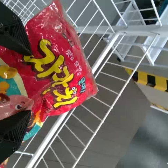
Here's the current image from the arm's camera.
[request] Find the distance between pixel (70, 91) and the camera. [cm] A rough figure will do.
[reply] 21 cm
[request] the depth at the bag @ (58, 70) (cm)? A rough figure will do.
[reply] 18 cm
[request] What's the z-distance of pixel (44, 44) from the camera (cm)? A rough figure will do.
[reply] 18 cm
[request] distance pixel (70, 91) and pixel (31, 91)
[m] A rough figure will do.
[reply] 0.06 m
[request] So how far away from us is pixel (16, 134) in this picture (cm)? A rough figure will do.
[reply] 14 cm
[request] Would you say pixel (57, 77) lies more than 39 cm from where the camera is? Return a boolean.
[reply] False
